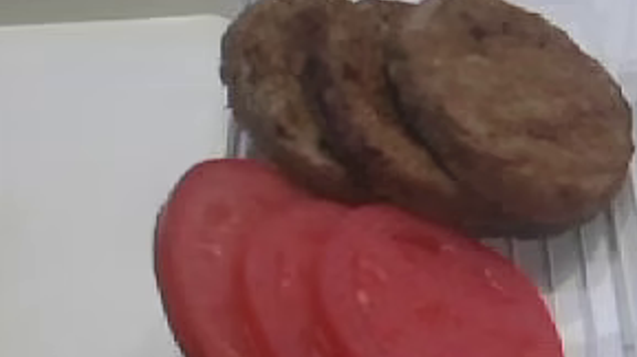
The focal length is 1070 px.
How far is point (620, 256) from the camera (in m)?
0.350
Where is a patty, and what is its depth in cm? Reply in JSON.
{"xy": [527, 124], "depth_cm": 32.2}
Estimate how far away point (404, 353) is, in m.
0.286
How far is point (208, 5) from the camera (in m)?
0.433
